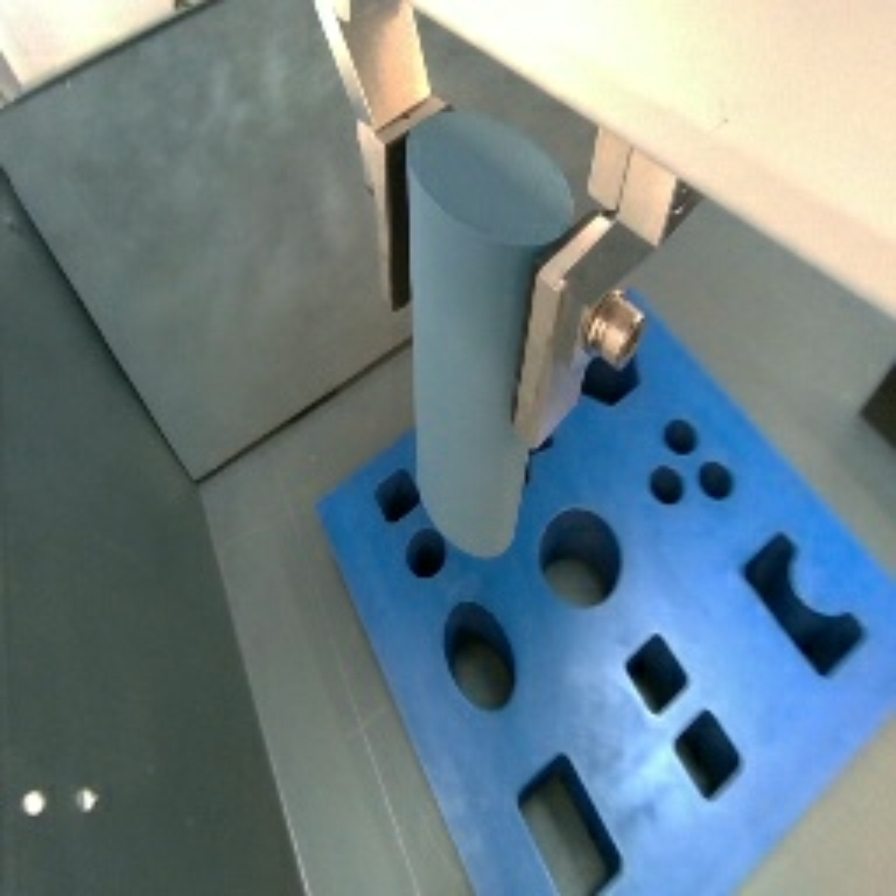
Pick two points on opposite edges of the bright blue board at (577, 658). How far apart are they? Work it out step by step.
Real size ≈ 23.0 cm
Opposite edges: (415, 742), (839, 525)
Size in pixels = sqrt((839 - 415)^2 + (742 - 525)^2) = 476 px
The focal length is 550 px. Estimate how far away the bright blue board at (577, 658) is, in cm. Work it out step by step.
Distance from the camera = focal length * real size / size in pixels = 550 * 23.0 / 476 = 26.6 cm
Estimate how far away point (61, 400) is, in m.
0.305
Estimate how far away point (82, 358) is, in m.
0.341
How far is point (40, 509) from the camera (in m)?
0.255
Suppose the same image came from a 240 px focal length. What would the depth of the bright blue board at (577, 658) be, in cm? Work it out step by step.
Distance from the camera = focal length * real size / size in pixels = 240 * 23.0 / 476 = 11.6 cm
